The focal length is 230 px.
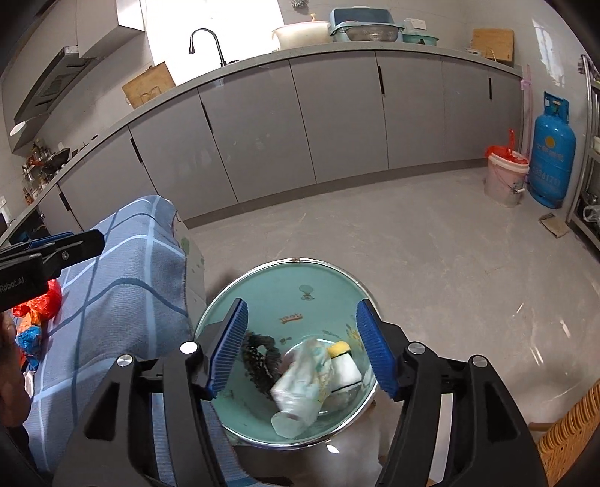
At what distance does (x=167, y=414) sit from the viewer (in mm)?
40

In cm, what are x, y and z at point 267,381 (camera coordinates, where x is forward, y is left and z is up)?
(31.9, 5.3, -21.3)

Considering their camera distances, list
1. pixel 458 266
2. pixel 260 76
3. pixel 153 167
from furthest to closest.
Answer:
1. pixel 153 167
2. pixel 260 76
3. pixel 458 266

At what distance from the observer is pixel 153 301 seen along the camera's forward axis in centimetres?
20.5

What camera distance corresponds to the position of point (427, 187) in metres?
1.089

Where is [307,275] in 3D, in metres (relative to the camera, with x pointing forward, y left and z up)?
(0.297, -0.009, -0.038)

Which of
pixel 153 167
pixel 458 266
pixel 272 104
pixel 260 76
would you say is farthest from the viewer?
pixel 153 167

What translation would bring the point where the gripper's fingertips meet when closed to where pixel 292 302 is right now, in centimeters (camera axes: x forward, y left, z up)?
(21.2, 1.3, -4.8)

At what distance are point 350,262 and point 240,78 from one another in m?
0.906

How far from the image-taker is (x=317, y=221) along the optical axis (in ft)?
3.451

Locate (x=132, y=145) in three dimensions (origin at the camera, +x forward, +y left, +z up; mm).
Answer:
(881, 872, 522)

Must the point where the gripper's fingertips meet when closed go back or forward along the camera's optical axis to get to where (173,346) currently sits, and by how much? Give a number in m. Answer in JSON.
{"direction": "forward", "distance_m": 0.061}

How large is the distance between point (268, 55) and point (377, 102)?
21.62 inches

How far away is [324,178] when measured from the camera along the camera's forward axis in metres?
1.162

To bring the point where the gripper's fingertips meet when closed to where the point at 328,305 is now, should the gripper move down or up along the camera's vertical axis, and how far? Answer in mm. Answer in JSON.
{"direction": "down", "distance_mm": 48}

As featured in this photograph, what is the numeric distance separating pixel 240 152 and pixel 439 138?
108.6 cm

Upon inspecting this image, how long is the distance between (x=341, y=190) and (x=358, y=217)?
0.266 metres

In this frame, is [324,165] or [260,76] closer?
[260,76]

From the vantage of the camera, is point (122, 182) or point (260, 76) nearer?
point (260, 76)

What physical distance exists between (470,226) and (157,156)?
1521 mm

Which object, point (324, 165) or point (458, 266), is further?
point (324, 165)

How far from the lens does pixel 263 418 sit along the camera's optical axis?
0.793 feet

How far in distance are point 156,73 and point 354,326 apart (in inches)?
65.48

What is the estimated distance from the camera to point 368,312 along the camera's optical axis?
0.102m

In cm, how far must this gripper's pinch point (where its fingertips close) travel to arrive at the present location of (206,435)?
9.3

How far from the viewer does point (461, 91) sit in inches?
32.90

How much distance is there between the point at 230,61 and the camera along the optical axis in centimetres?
110.2
